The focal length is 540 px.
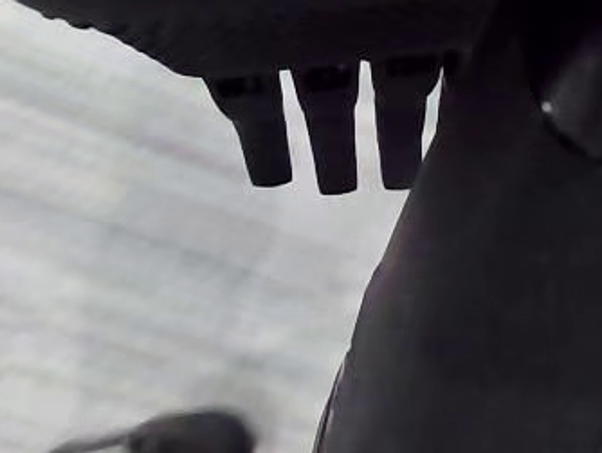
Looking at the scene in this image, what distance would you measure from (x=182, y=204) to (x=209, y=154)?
0.070m

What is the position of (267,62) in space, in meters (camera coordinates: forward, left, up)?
(0.079, 0.005, 0.023)

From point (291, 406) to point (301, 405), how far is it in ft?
0.039

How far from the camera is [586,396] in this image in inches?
2.38

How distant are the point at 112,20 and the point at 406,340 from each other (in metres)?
0.052

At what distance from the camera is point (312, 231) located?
2.173 feet

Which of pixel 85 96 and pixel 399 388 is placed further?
pixel 85 96

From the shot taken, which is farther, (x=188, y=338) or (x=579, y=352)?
(x=188, y=338)

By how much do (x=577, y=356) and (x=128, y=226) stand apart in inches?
24.22

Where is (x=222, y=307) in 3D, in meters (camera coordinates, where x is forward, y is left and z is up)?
(0.622, 0.085, -0.090)

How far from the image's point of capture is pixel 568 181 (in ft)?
0.154

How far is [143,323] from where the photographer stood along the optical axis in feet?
1.994

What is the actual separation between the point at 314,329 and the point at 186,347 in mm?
138

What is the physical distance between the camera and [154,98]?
67.9 cm

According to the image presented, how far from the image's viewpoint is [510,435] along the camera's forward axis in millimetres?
68

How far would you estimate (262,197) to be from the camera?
0.665 metres

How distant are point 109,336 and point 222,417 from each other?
144 millimetres

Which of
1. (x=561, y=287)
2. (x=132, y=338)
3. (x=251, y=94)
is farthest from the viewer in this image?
(x=132, y=338)

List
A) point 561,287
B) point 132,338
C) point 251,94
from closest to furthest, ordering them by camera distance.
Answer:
1. point 561,287
2. point 251,94
3. point 132,338

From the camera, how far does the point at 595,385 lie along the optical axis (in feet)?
0.194

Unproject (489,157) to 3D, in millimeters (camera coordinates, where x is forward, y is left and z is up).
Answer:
(51, -18, 7)

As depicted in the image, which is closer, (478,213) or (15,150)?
(478,213)

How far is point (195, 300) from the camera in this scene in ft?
2.035
